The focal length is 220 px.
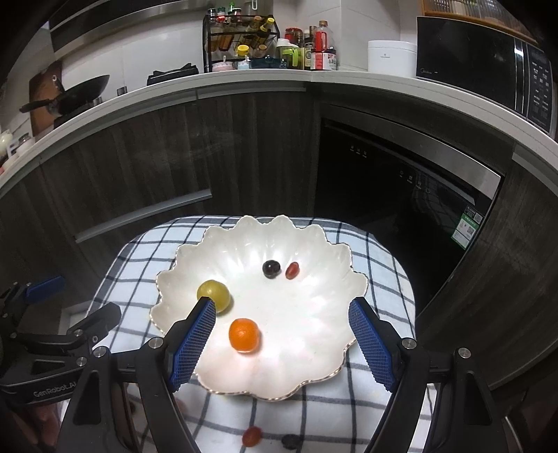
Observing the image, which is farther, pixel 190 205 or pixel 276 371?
pixel 190 205

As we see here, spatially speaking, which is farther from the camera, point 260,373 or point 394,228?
point 394,228

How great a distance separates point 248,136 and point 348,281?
57.0 cm

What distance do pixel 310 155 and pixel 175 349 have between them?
0.819m

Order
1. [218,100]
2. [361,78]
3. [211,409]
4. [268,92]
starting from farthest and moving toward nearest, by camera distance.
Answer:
[268,92], [218,100], [361,78], [211,409]

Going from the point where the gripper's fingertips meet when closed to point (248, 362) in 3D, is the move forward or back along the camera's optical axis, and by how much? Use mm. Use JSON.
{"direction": "forward", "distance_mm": 112}

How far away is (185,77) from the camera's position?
16.45 inches

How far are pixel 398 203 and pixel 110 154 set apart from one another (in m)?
0.837

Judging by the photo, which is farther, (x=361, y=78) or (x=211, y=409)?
(x=361, y=78)

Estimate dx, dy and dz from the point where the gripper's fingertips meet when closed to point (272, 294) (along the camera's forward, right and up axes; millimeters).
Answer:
(197, -16, -49)

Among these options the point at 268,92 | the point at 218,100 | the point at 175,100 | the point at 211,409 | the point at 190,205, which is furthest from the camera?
the point at 190,205

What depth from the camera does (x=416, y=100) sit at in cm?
32.1

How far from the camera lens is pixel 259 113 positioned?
605mm

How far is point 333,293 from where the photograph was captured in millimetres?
300

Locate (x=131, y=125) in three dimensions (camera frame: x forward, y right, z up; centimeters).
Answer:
(44.3, -43.9, 33.4)

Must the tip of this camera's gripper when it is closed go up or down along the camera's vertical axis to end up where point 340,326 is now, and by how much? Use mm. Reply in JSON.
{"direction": "down", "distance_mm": 75}

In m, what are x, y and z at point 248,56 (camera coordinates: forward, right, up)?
(0.673, -0.147, 0.799)

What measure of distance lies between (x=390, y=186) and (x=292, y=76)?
456mm

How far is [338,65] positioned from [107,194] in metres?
0.974

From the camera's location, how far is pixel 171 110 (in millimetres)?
480

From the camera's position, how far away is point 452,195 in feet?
1.090

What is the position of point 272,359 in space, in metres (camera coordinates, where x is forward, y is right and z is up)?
(0.245, -0.013, -0.153)

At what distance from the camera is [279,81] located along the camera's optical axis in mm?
553

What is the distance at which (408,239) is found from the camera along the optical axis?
489mm

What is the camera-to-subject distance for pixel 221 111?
55.0cm

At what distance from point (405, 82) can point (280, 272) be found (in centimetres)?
45.9

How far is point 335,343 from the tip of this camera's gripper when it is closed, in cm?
15.3
